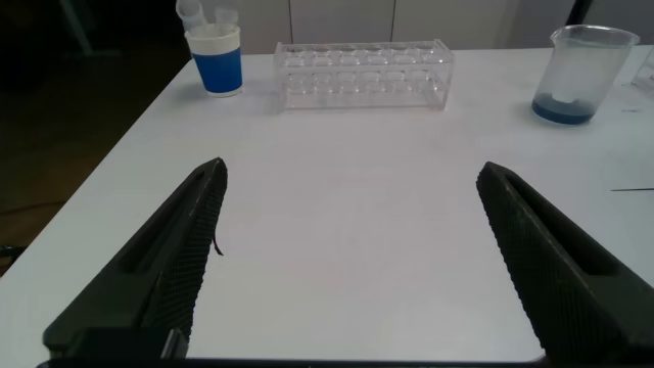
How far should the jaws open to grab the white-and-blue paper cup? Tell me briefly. That'd be about 2.5 inches.
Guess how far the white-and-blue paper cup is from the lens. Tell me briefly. Depth: 18.2 inches.
